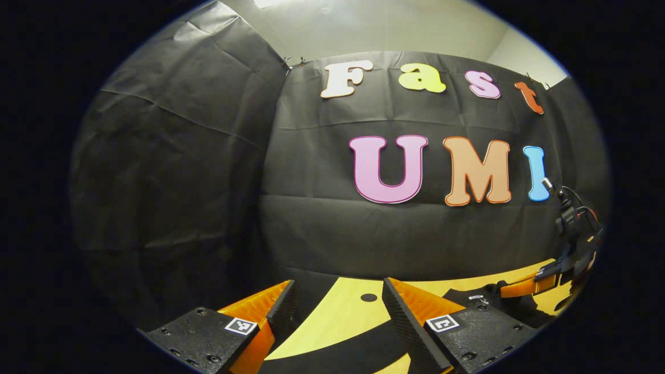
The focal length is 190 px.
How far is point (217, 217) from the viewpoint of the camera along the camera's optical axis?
509mm

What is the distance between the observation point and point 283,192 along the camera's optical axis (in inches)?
30.90

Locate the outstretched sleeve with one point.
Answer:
[326,365]

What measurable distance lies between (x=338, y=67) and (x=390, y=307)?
43.60 inches

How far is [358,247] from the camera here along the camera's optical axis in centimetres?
65.9

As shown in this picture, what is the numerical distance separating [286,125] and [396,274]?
921 mm

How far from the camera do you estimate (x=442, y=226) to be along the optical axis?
1.861 feet

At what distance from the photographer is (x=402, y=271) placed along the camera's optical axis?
0.601 metres

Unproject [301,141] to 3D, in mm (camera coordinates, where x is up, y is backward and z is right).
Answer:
(243, -812, -144)

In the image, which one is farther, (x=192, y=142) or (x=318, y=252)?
(x=318, y=252)

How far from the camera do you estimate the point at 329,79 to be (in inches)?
31.83

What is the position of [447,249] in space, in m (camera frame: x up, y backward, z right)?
(-0.266, -0.552, 0.439)

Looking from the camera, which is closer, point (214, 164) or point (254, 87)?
point (214, 164)

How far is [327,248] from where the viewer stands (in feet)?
2.273

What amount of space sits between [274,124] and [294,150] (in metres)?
0.234

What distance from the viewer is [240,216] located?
2.086 feet

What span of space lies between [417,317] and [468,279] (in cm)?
68.0

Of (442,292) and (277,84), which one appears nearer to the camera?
(442,292)
